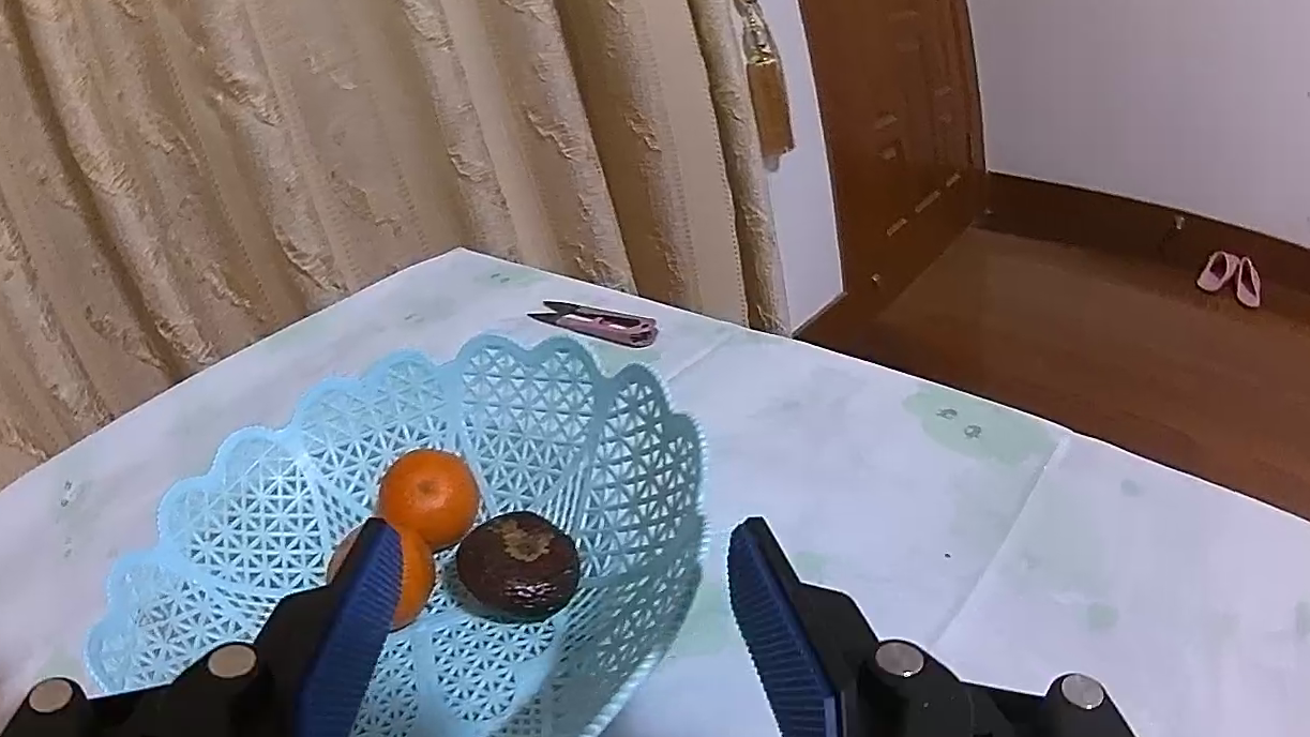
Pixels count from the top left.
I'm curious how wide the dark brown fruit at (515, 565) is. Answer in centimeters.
Around 4.0 cm
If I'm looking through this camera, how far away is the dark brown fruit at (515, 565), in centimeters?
Around 19.9 cm
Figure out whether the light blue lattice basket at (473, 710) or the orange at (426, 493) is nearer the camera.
The light blue lattice basket
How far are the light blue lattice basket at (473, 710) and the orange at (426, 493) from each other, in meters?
Around 0.081 m
